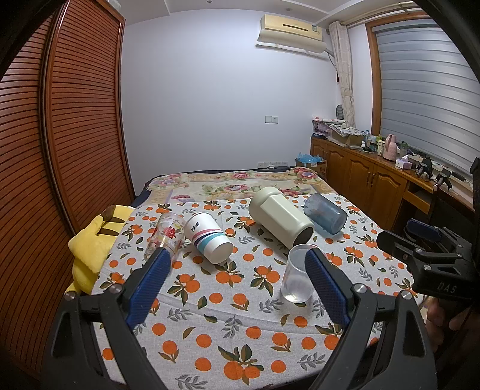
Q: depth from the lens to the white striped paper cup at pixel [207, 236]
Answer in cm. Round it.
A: 31 centimetres
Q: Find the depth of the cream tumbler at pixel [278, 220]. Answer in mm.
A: 342 millimetres
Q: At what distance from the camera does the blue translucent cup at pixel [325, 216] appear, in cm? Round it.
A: 38 centimetres
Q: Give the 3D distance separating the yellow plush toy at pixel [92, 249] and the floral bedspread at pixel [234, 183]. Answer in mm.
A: 1059 millimetres
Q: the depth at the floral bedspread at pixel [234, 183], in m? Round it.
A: 1.35 metres
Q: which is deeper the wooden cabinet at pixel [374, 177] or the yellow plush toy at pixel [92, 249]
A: the wooden cabinet
